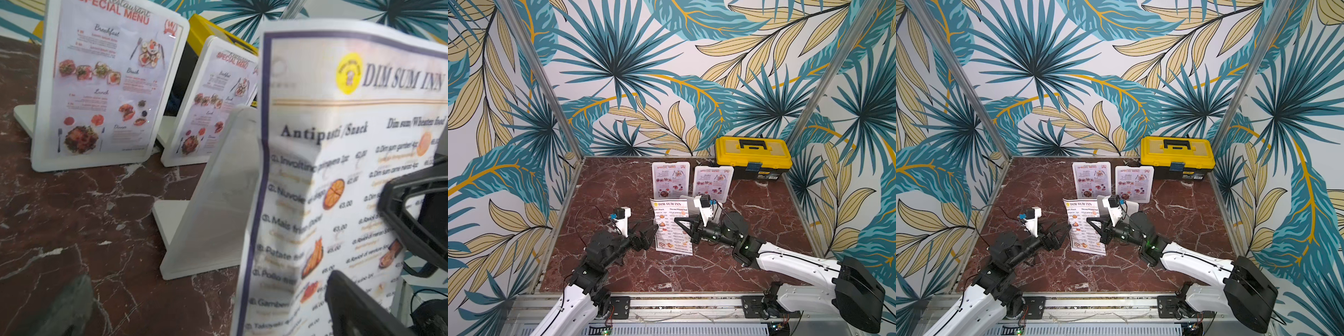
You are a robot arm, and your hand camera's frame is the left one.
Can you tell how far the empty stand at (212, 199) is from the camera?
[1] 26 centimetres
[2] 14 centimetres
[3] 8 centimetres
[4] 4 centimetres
[1]
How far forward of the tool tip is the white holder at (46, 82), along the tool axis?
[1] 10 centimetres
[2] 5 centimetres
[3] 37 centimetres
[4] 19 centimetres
[4]
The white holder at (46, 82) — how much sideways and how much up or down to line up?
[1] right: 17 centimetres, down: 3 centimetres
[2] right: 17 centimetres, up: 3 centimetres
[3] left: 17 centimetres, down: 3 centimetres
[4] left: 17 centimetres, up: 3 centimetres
[4]
